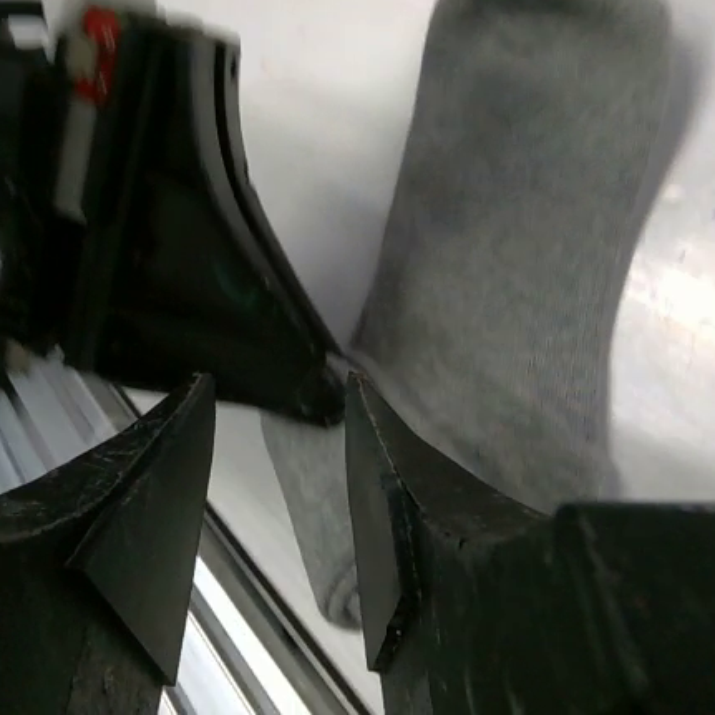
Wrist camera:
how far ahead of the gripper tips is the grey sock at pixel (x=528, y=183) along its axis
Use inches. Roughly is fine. 3 inches
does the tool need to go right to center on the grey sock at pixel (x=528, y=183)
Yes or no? Yes
